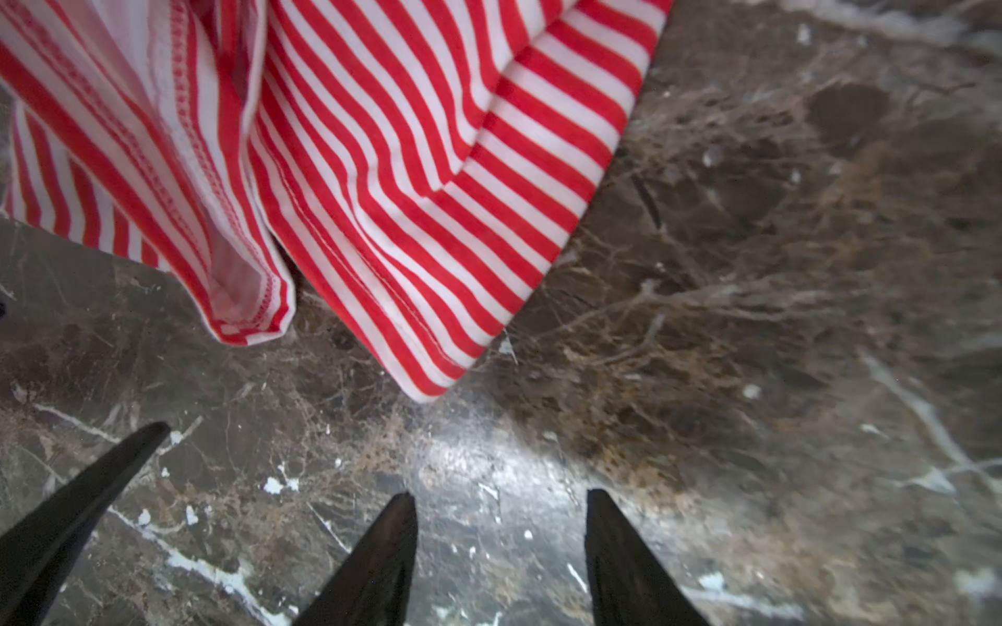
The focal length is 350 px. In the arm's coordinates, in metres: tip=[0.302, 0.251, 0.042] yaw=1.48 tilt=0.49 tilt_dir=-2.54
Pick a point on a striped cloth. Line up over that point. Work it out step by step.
Striped cloth: pixel (398, 137)
Spot straight below the gripper: (525, 456)
Offset right in the image ≈ -0.034 m
Offset up in the image ≈ 0.098 m
Image right, in the arm's axes = (cos(yaw), sin(yaw)) = (cos(1.48), sin(1.48)) = (0.091, 0.996)
Image up, in the arm's axes = (-sin(yaw), cos(yaw)) = (-0.996, 0.091)
Move = offset right × image right + offset up × image up = -0.034 × (0.091, 0.996) + 0.098 × (-0.996, 0.091) = (-0.101, -0.025) m
New position = tip + move = (0.302, 0.251) + (-0.101, -0.025) = (0.201, 0.226) m
Distance to move = √((-0.101)² + (-0.025)²) = 0.104 m
Lined up to begin with (within 0.02 m)? 0.104 ≥ 0.02, so no
